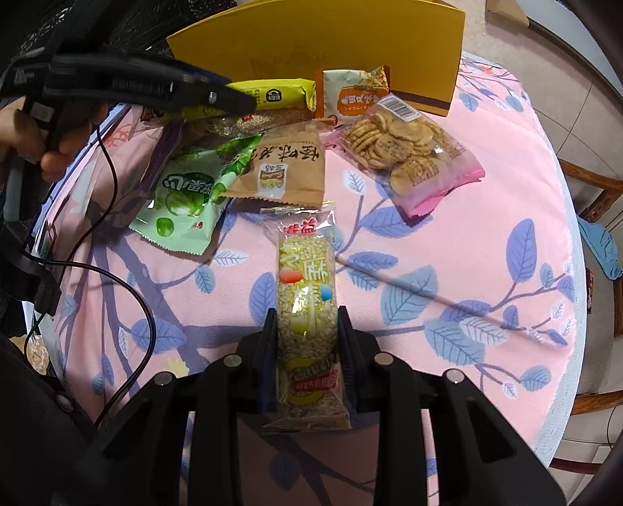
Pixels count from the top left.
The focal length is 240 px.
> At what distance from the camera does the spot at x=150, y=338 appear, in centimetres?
The camera is 13.8cm from the spot at x=150, y=338.
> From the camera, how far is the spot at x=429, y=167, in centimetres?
The spot at x=429, y=167 sits about 13.6cm away.
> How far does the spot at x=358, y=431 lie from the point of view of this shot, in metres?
Maybe 0.100m.
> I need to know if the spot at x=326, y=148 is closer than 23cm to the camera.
yes
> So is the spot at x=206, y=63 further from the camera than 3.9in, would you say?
yes
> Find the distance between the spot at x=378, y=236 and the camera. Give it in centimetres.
14.3cm from the camera.
